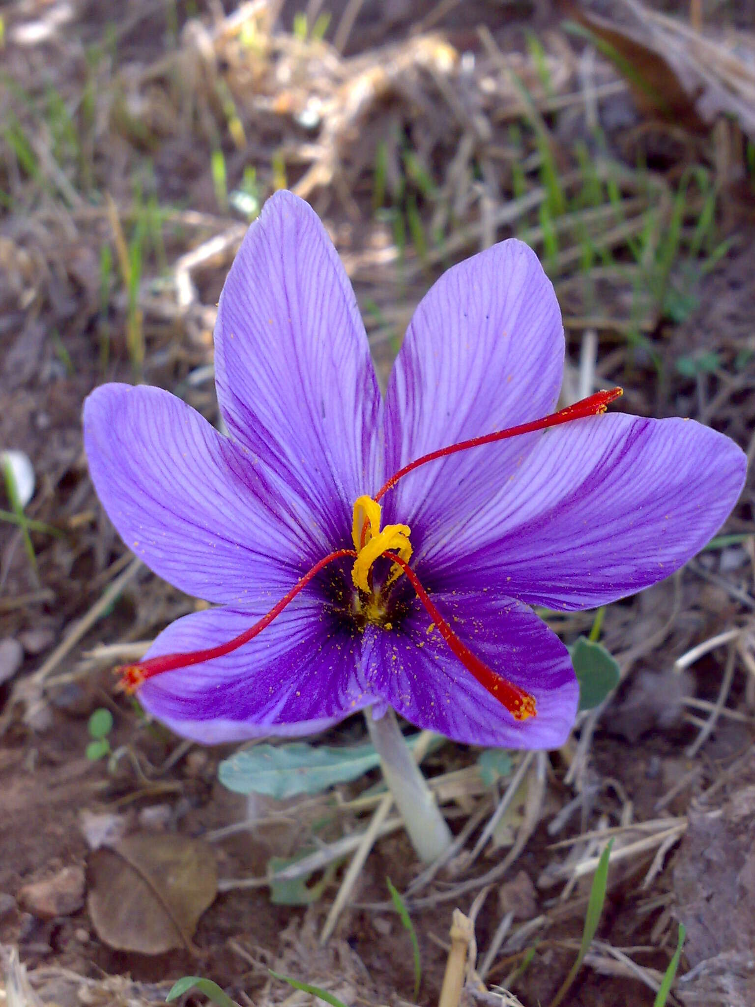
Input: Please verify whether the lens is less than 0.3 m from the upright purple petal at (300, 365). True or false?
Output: True.
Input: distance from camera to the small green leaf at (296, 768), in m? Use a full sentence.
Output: From the lens, the small green leaf at (296, 768) is about 0.180 m away.
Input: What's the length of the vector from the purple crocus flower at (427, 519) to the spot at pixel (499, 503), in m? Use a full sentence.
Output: The purple crocus flower at (427, 519) and the spot at pixel (499, 503) sit about 0.009 m from each other.
